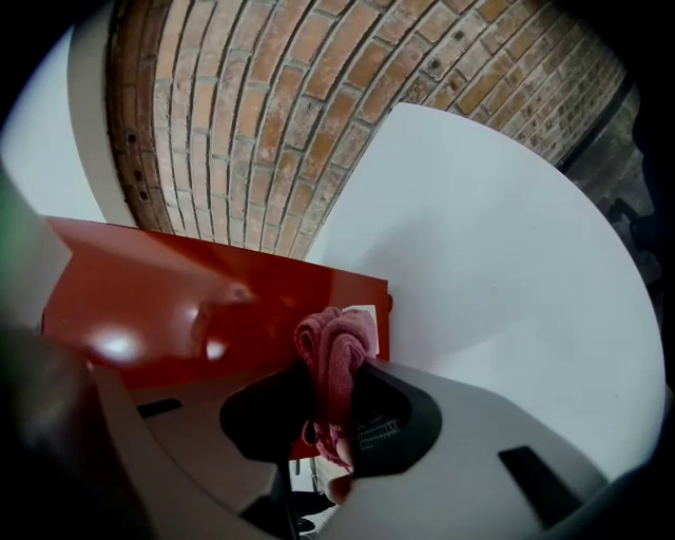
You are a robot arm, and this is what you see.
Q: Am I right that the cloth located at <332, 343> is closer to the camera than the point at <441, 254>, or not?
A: Yep.
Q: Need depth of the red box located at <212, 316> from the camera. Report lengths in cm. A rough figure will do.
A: Approx. 10 centimetres.
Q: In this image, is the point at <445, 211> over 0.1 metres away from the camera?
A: Yep.
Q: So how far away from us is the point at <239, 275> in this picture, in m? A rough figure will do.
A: Approx. 0.11 metres.
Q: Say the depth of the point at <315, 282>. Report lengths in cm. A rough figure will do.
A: Approx. 14 centimetres.
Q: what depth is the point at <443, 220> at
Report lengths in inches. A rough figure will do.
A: Approx. 6 inches.
